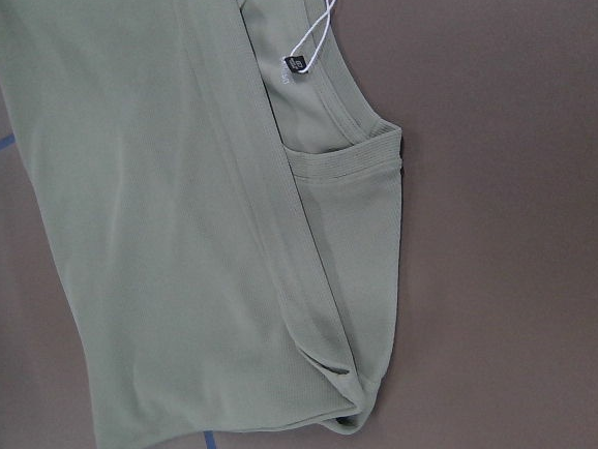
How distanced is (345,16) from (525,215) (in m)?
0.180

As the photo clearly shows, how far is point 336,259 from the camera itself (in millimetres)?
341

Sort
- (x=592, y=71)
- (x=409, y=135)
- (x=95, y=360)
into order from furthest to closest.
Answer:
(x=95, y=360), (x=409, y=135), (x=592, y=71)

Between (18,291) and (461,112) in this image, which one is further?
(18,291)

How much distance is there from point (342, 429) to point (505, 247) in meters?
0.169

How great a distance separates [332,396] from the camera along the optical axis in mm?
341

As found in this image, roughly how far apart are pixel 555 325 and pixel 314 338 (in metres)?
0.159

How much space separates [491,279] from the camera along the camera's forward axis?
294 mm

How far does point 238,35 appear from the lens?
1.206 feet

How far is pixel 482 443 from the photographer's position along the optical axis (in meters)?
0.299

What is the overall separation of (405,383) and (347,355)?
0.043m

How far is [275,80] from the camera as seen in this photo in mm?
359

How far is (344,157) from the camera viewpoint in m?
0.334

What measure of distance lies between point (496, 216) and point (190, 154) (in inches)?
9.53

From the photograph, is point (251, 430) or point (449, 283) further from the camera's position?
point (251, 430)

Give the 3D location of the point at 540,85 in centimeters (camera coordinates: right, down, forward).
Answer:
(14.1, -8.1, 27.9)

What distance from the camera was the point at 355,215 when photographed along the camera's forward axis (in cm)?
33.3

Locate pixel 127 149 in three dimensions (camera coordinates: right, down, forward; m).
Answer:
(-0.154, -0.067, 0.432)

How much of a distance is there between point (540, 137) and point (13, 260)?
51.7 centimetres

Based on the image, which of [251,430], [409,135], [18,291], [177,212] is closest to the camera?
[409,135]

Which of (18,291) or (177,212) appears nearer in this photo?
(177,212)

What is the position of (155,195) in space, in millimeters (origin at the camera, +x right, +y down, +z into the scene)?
(-125, -26, 419)

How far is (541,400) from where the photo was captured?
0.283 meters
